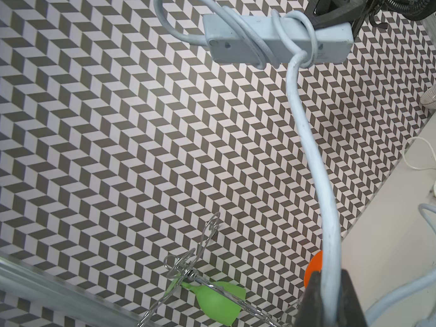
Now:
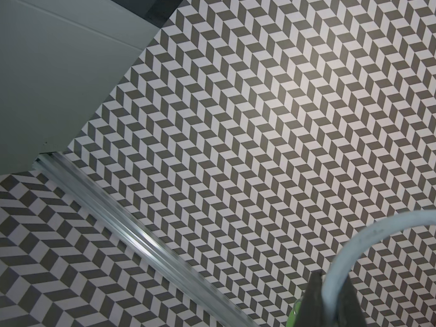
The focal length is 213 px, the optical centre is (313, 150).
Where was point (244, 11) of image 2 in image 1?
out of view
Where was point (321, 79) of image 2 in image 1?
[187, 49]
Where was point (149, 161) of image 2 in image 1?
out of view
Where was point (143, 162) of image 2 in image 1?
out of view
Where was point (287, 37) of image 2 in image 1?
[148, 6]
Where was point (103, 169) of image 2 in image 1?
out of view
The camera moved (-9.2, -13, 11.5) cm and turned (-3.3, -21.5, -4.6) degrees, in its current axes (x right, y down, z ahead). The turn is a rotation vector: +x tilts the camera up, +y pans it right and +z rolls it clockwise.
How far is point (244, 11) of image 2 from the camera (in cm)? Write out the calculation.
Same point in image 1: out of view, so can't triangulate
Estimated depth ~ 40.2 cm
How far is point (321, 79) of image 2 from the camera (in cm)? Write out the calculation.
Same point in image 1: (187, 49)
Lens distortion: small, but non-square pixels can throw off triangulation
Estimated depth ~ 42.9 cm
